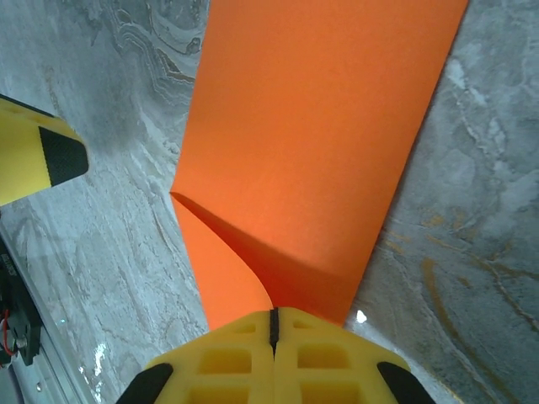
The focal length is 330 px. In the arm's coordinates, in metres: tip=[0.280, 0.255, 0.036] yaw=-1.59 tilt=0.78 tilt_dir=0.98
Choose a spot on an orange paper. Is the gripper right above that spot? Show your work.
Orange paper: pixel (313, 90)
Spot straight below the gripper: (316, 304)
Offset right in the image ≈ 0.002 m
Offset up in the image ≈ 0.070 m
Image right, in the arm's axes = (cos(yaw), sin(yaw)) = (cos(-1.59), sin(-1.59)) = (-0.019, -1.000)
Image up, in the arm's axes = (-sin(yaw), cos(yaw)) = (1.000, -0.019)
Move = offset right × image right + offset up × image up = 0.002 × (-0.019, -1.000) + 0.070 × (1.000, -0.019) = (0.070, -0.003) m
Goal = tip + move = (0.280, 0.255) + (0.070, -0.003) = (0.350, 0.252) m
Length of the move = √(0.070² + (-0.003)²) = 0.070 m
Lined up (within 0.02 m)? 0.070 ≥ 0.02, so no
